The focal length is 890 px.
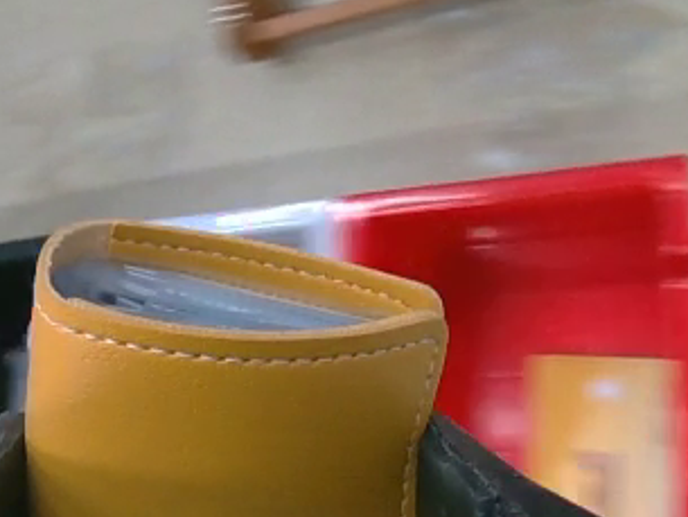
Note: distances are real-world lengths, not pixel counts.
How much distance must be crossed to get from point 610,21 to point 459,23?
63 mm

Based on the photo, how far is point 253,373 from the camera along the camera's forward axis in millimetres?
114

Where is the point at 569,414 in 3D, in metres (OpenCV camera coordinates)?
(0.089, 0.062, 0.360)

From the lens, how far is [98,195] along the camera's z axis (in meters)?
0.48

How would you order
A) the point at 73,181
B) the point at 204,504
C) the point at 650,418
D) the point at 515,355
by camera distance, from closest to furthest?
the point at 204,504 → the point at 650,418 → the point at 515,355 → the point at 73,181

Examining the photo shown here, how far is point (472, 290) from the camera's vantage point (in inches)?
15.12

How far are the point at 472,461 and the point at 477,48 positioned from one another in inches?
12.25

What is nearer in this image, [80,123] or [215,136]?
[215,136]

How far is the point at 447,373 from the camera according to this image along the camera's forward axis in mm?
384

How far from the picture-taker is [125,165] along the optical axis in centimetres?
47.8

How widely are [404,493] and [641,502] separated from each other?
246 mm

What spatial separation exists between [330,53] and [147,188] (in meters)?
0.12

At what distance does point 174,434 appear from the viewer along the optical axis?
0.373 ft

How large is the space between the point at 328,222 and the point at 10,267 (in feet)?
0.55

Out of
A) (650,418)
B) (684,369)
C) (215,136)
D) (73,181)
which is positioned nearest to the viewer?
(684,369)

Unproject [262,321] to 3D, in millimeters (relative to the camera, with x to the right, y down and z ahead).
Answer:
(-14, 11, 151)

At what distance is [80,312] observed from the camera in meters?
0.11

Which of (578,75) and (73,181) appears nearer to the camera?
(578,75)

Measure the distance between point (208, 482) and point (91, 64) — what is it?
0.43m

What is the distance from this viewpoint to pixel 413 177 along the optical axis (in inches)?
16.09

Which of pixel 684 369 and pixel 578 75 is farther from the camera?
pixel 578 75

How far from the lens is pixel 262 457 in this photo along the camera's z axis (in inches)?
4.56

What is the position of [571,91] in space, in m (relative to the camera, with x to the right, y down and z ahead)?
(0.092, -0.068, 0.385)
